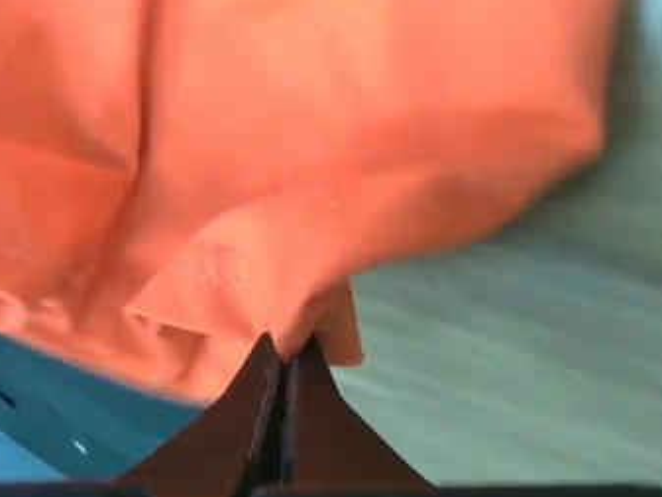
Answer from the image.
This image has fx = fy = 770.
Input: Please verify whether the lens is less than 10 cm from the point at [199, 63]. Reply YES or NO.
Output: NO.
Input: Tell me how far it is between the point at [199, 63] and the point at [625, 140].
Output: Around 100 mm.
